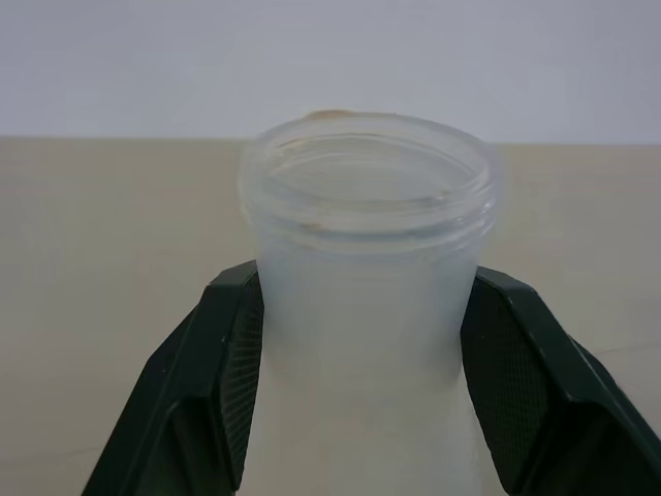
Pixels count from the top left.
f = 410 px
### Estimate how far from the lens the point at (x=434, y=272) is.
The point at (x=434, y=272) sits about 7.3 centimetres away.

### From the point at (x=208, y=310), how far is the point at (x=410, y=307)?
Around 3.6 centimetres, point to point.

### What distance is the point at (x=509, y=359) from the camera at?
6.7 centimetres from the camera.

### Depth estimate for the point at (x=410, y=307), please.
That's 7.6 centimetres.

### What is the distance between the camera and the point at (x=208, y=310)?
Around 6.7 centimetres.

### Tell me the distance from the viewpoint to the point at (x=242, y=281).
Approximately 7.1 centimetres.

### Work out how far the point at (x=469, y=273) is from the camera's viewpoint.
It's roughly 7.5 centimetres from the lens.

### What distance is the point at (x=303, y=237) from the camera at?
That's 7.5 centimetres.

